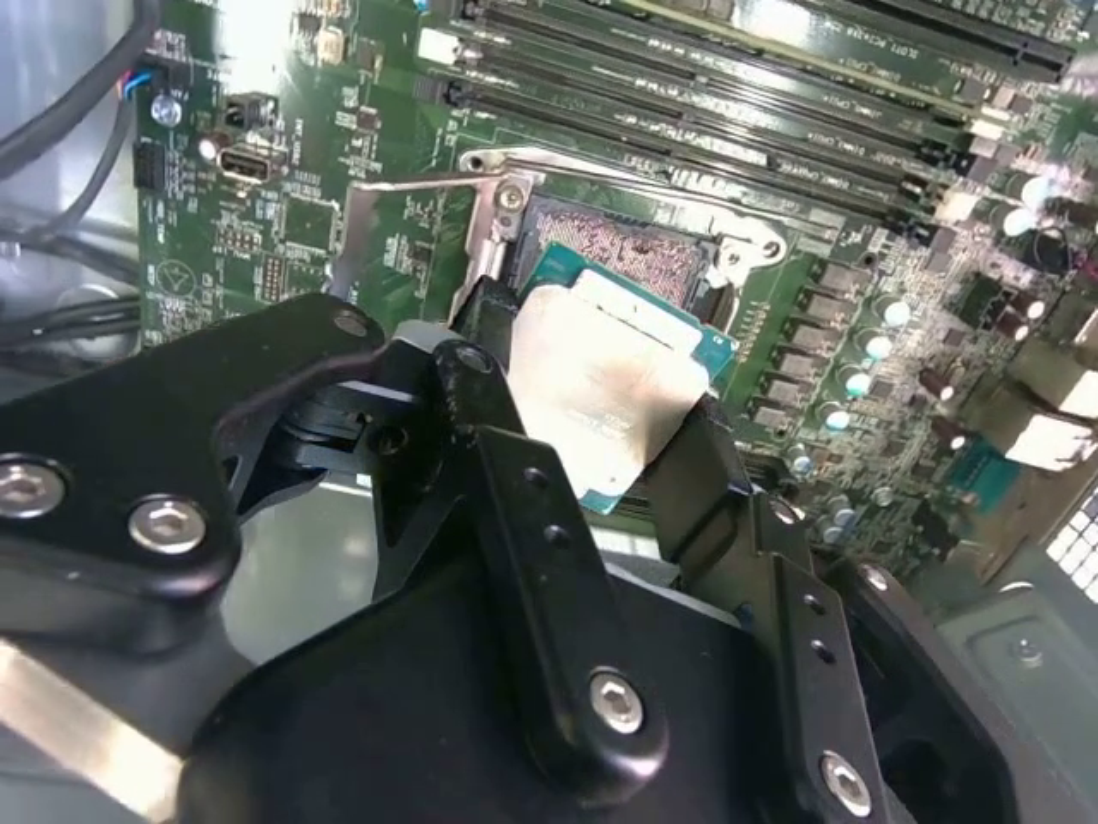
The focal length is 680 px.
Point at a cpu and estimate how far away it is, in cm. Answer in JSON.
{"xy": [601, 387], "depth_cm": 14.5}
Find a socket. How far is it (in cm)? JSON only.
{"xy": [618, 251], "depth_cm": 20.9}
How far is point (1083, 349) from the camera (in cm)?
21.1
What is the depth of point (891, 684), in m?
0.103
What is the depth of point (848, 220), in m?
0.207
